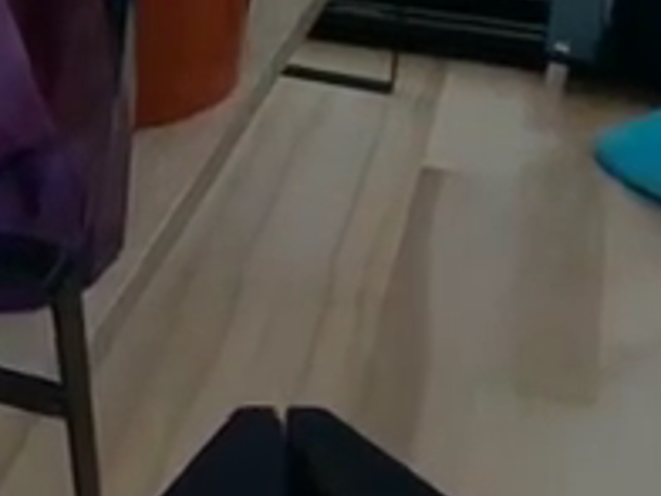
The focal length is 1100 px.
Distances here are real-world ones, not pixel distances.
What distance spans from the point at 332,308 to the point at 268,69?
0.509ft

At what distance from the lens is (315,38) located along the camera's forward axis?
2.204 feet

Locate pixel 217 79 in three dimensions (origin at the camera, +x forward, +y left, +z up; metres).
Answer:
(0.327, 0.035, 0.050)

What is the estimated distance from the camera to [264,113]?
0.605 meters

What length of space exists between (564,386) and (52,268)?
286mm

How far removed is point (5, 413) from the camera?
1.372 ft

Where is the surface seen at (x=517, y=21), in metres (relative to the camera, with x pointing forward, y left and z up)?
(0.676, -0.109, 0.135)

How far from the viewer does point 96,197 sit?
0.249 m

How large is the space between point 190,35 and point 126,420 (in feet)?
0.571

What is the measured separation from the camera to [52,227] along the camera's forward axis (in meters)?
0.243

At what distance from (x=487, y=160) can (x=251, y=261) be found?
0.490 ft

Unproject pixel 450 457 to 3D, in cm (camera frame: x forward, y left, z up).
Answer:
(42.1, -4.4, -8.0)

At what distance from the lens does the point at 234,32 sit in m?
0.325

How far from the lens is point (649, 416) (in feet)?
1.464

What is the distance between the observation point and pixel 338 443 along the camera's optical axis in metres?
0.095

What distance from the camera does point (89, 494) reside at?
261 millimetres
